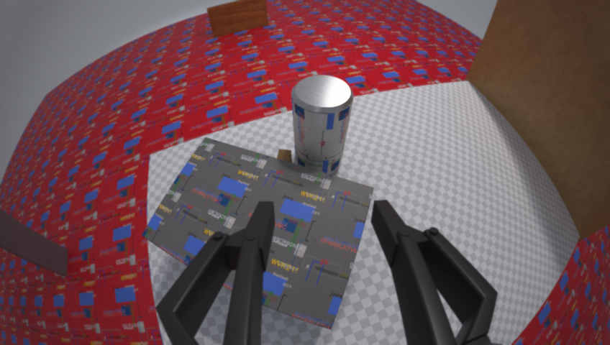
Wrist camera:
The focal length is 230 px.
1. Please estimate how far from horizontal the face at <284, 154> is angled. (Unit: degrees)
0°
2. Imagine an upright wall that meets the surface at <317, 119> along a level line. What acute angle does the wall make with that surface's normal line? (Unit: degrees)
90°
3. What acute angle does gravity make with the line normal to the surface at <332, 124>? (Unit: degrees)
90°
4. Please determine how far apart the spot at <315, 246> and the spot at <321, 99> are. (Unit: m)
0.139 meters
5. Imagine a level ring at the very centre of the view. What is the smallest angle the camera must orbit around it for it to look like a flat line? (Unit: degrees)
57°
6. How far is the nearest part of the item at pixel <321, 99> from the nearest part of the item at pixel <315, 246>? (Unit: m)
0.033 meters
